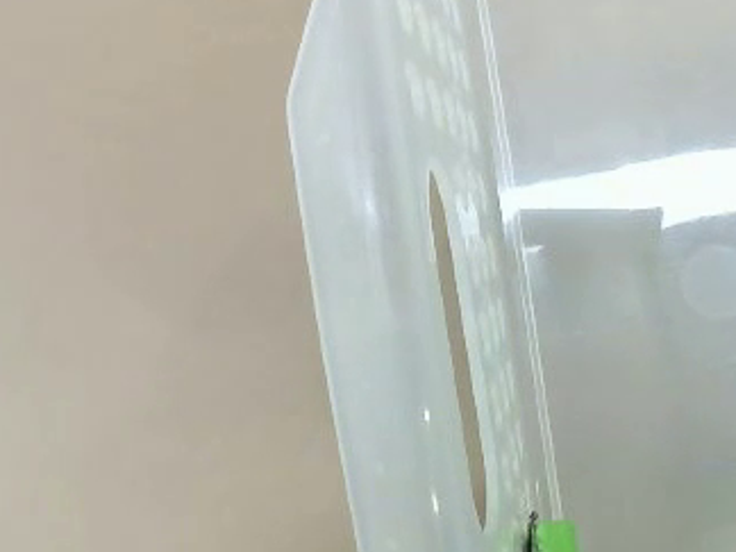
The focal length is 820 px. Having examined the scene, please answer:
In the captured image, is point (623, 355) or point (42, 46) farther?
point (42, 46)

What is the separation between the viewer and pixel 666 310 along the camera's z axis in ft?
0.586

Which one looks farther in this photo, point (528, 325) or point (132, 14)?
point (132, 14)

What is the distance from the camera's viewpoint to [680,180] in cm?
17.6

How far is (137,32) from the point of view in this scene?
0.241 m

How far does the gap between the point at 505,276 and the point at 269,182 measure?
0.077m

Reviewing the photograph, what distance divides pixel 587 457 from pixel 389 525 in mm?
108

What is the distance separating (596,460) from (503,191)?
0.067 meters

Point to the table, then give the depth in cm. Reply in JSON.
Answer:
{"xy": [10, 207], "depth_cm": 26.2}

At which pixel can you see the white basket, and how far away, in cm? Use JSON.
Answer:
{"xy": [396, 207], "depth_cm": 9.8}

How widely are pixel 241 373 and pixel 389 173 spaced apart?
0.481ft

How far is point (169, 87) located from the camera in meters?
0.237

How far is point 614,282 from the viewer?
181mm

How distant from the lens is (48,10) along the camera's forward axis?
253mm

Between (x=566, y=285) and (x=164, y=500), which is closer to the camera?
(x=566, y=285)

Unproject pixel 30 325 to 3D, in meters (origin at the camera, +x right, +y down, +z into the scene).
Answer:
(-0.114, 0.016, 0.261)

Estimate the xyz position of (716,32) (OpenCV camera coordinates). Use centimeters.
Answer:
(7.9, -5.7, 17.2)

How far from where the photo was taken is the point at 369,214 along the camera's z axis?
94 mm

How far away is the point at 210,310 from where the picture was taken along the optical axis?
0.774 ft
